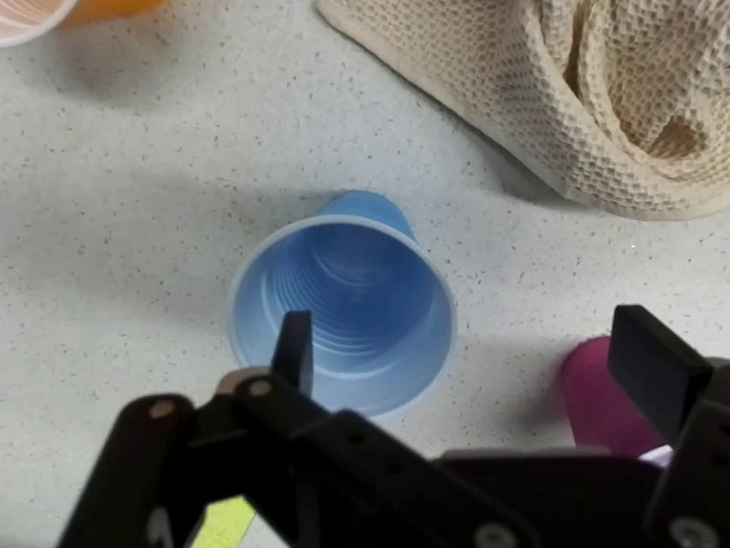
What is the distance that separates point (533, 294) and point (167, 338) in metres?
0.236

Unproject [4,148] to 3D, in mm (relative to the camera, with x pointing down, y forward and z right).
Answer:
(-74, 326, -212)

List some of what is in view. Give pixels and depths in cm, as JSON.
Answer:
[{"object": "blue cup", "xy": [359, 305], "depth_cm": 32.5}, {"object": "purple cup", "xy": [599, 403], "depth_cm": 30.4}]

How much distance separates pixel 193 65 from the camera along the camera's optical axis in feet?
0.990

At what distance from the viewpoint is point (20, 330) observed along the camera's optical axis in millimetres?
372

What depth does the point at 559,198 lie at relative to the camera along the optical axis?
319 mm

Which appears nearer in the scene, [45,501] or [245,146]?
[245,146]

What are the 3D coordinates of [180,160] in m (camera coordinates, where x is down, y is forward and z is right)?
(-0.066, 0.322, -0.107)

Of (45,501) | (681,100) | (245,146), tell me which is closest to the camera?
(681,100)

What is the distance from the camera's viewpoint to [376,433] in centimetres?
9.4

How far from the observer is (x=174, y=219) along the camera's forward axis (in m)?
0.336

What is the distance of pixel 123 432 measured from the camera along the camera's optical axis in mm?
101

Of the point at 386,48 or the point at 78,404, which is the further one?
the point at 78,404

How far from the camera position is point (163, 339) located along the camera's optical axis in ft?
1.207

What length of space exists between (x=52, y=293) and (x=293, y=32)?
0.744ft

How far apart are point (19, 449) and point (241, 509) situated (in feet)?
0.563

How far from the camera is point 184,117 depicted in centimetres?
31.3

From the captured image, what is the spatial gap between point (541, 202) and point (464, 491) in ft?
0.877
